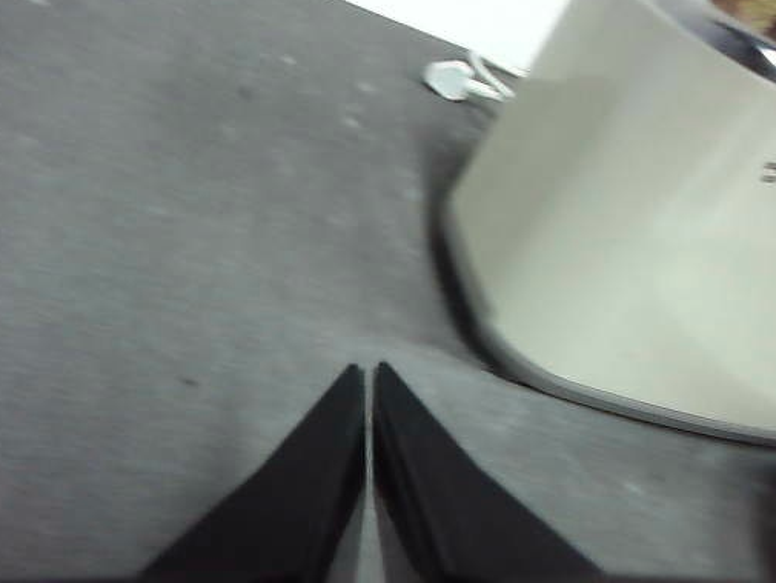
- In image coordinates, is the end effector's position right of the toaster at x=646, y=217? Answer yes or no.
- No
- Suppose the gripper extends 200 millimetres forward. Do the fingertips end up short of the point level with the toaster at x=646, y=217? Answer yes or no.
- No
